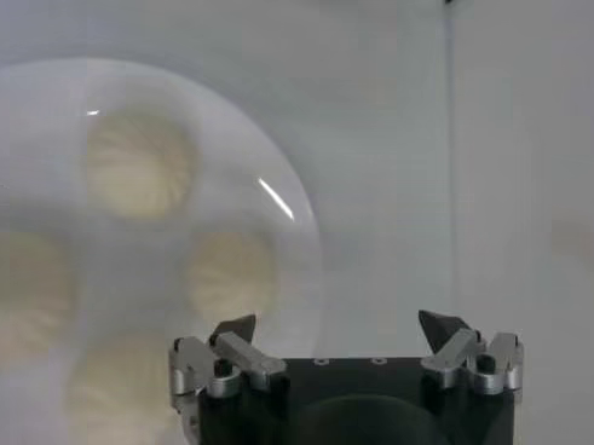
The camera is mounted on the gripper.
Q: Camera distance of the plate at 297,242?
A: Roughly 39.9 cm.
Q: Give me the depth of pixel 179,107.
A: Roughly 35.0 cm.
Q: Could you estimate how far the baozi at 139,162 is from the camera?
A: Roughly 32.6 cm.
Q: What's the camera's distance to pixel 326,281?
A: Roughly 41.9 cm.
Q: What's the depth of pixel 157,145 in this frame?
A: Roughly 33.4 cm.
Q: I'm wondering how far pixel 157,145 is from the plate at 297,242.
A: Roughly 15.5 cm.
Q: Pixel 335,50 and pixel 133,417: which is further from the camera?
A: Pixel 335,50.
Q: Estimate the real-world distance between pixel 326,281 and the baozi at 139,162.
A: Roughly 21.2 cm.
